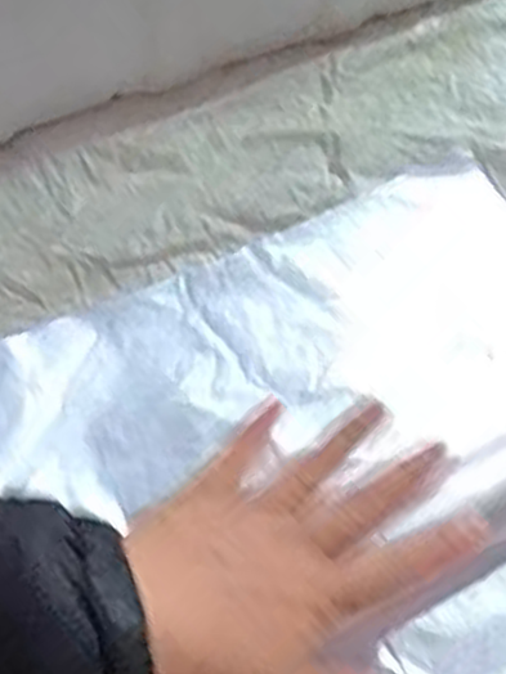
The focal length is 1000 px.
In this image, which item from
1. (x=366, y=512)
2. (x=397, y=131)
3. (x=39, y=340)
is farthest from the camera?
(x=397, y=131)

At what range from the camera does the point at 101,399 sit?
47.1 centimetres

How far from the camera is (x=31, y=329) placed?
19.03 inches

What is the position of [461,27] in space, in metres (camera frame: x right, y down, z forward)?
(0.126, -0.188, 0.604)

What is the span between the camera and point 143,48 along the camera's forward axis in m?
0.534

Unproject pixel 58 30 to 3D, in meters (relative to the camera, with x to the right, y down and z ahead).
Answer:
(-0.098, -0.155, 0.492)

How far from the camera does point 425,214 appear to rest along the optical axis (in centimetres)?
53.0

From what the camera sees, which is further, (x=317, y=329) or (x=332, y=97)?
(x=332, y=97)

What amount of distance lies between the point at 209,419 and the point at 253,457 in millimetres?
48

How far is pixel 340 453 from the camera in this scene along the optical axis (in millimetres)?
431

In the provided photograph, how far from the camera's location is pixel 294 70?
0.576m

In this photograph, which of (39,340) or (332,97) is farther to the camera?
(332,97)

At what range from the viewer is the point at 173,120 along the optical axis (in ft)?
1.814

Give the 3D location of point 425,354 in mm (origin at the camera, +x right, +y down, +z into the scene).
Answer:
(83, 8, 493)

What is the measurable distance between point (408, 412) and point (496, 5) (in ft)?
0.945

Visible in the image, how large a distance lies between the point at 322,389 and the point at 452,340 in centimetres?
7.1

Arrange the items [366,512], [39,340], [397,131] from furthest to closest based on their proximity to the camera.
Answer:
[397,131]
[39,340]
[366,512]

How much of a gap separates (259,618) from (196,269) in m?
0.196

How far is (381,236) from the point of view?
523 millimetres

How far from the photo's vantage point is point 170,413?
469 mm

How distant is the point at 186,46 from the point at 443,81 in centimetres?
15.4

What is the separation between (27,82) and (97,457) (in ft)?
0.656
